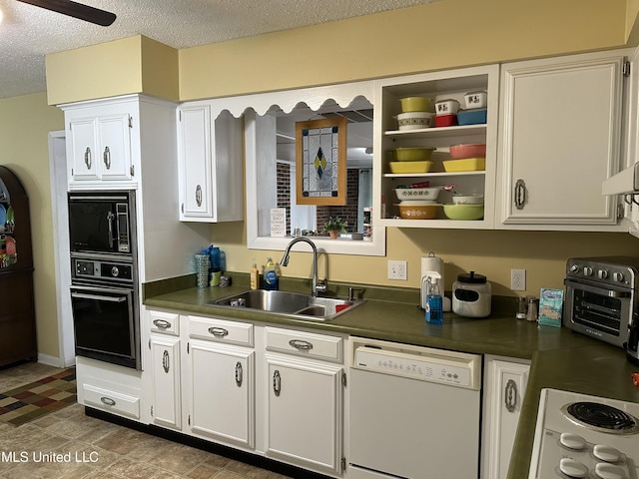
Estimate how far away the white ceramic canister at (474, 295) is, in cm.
237.7
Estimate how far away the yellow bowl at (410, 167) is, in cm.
249.6
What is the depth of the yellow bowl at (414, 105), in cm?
248.6
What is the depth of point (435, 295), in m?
2.311
